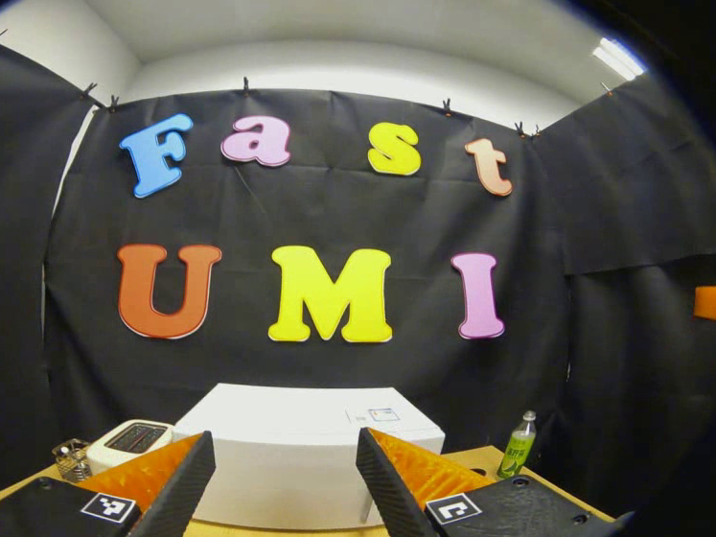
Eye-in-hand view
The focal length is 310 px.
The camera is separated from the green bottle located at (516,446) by 500 mm.
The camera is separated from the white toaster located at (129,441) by 339 mm.
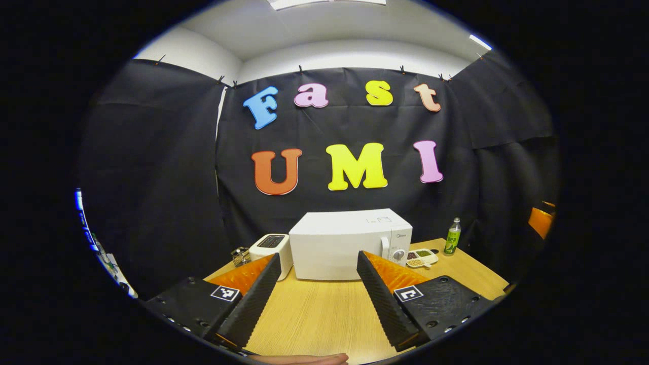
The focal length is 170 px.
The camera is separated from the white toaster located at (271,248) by 524 mm.
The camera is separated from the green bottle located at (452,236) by 505 mm.
